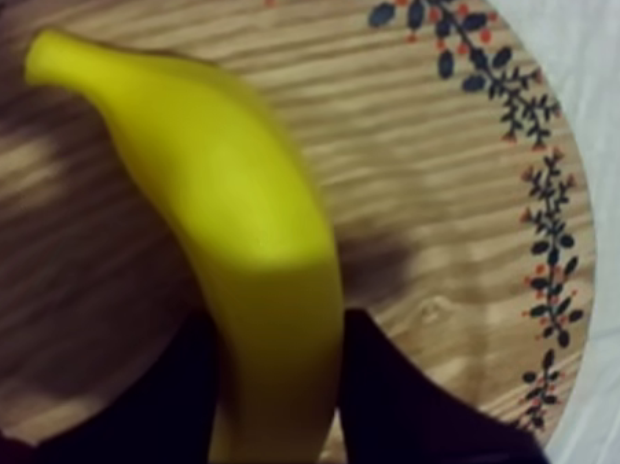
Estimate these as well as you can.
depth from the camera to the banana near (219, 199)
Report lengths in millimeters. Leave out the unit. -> 108
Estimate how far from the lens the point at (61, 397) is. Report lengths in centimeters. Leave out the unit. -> 14.1
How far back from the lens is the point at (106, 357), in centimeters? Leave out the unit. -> 14.2
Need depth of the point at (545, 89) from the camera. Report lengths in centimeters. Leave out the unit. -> 15.4
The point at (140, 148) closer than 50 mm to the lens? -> Nope
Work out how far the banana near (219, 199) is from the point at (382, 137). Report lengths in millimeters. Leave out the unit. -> 56
